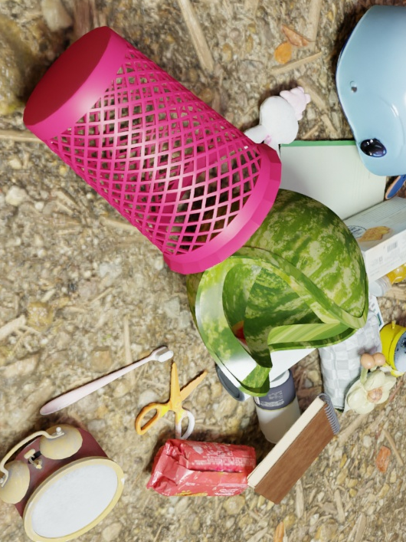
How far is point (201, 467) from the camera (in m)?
0.943
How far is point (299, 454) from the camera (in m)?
1.070
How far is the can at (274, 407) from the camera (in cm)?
107.3
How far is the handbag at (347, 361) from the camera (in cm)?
114.7
